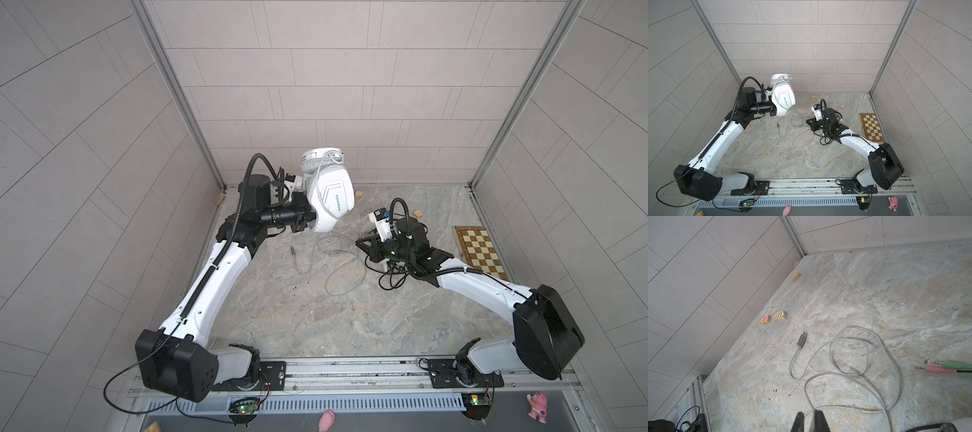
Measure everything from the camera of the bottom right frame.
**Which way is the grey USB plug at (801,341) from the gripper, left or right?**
left

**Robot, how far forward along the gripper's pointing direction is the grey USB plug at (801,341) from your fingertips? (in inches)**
10.9 inches

